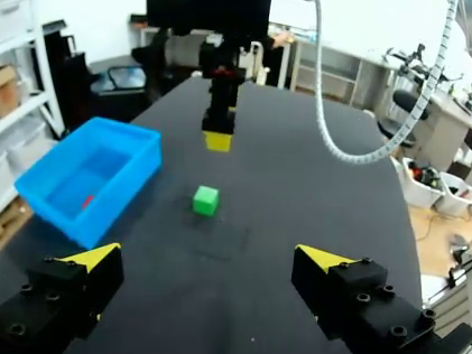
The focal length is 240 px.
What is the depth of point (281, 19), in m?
2.639
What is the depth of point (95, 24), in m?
1.775
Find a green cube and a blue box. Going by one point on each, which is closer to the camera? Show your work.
Green cube: pixel (205, 201), depth ≈ 34.7 cm
Blue box: pixel (83, 183), depth ≈ 39.8 cm
Comparison: 34.7 < 39.8
Closer: green cube
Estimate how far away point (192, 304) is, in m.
0.249
